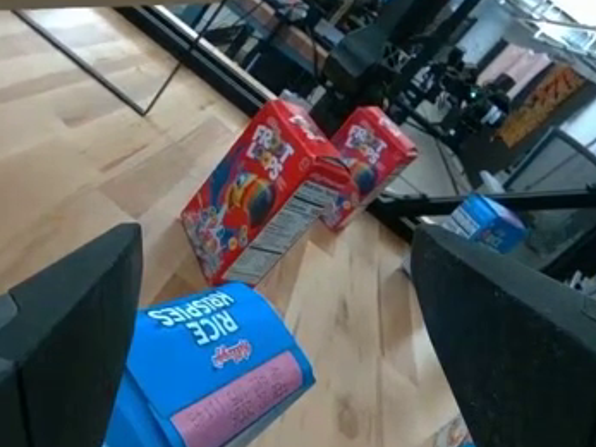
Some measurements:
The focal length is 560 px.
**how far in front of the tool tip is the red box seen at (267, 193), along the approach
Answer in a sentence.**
Along where the gripper points, the separation between its tips and the red box seen at (267, 193) is 0.250 meters.

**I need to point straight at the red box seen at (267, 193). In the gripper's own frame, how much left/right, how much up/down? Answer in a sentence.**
Aligning the claw with the red box seen at (267, 193) in the gripper frame takes 0.012 meters to the right and 0.098 meters down.

